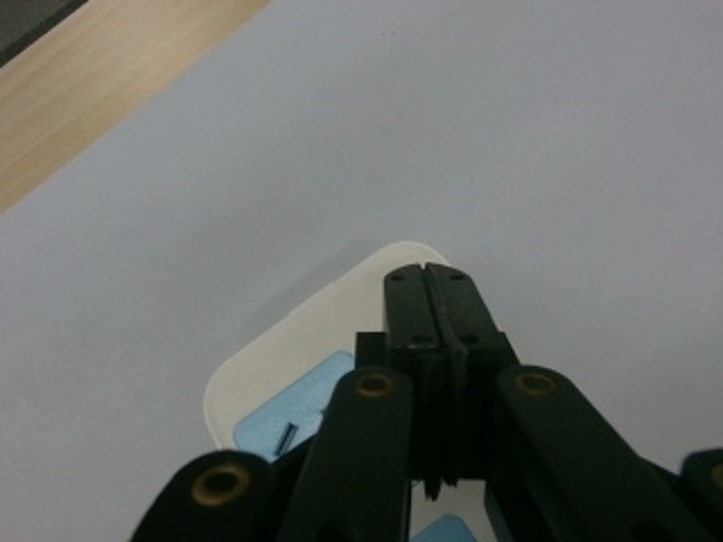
- What is the depth value of the blue socket panel at (294,414)? Reply in plain English.
- The blue socket panel at (294,414) is at a depth of 116 millimeters.
- what's the real distance pixel (455,294) to the blue socket panel at (294,414)
Reply in plain English.
- The blue socket panel at (294,414) lies at a distance from pixel (455,294) of about 49 millimeters.
- What's the distance from my viewpoint to pixel (333,245)? Reply in plain English.
- Looking through the camera, pixel (333,245) is about 160 millimeters away.
